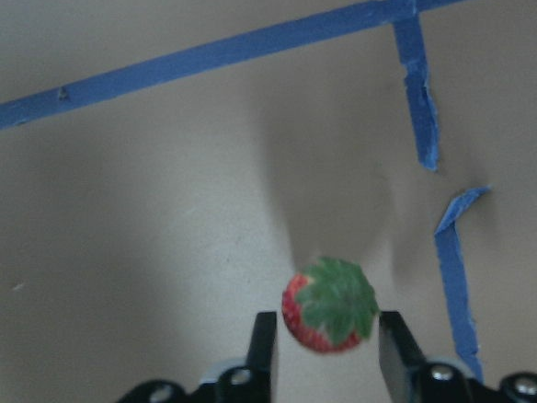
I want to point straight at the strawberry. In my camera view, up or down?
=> up
